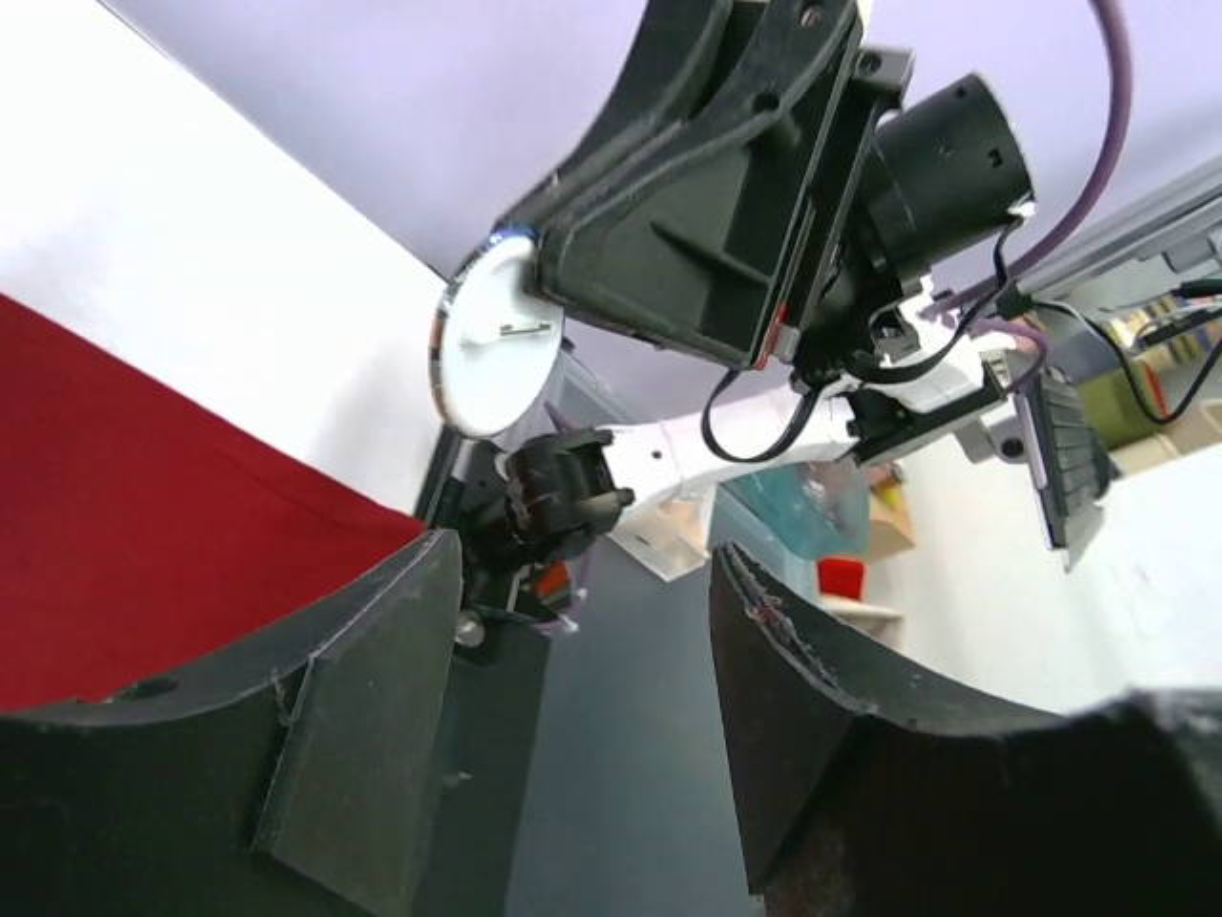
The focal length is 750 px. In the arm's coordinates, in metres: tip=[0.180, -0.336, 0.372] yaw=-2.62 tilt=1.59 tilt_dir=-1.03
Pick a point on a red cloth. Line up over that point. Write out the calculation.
Red cloth: pixel (163, 533)
Spot straight below the gripper: (42, 852)
Error right in the picture ≈ -0.014 m (measured in the arm's xy plane; from this camera angle, the point appears right of the landing spot)
Error up in the picture ≈ 0.168 m
Picture right, in the arm's axes = (cos(yaw), sin(yaw)) = (cos(-2.62), sin(-2.62)) = (-0.867, -0.498)
Picture up, in the arm's axes = (-sin(yaw), cos(yaw)) = (0.498, -0.867)
Move = error right × picture right + error up × picture up = -0.014 × (-0.867, -0.498) + 0.168 × (0.498, -0.867) = (0.096, -0.139) m
New position = tip + move = (0.180, -0.336) + (0.096, -0.139) = (0.276, -0.475) m
Length of the move = √(0.096² + (-0.139)²) = 0.169 m
Already lined up (within 0.02 m)? 0.169 ≥ 0.02, so no
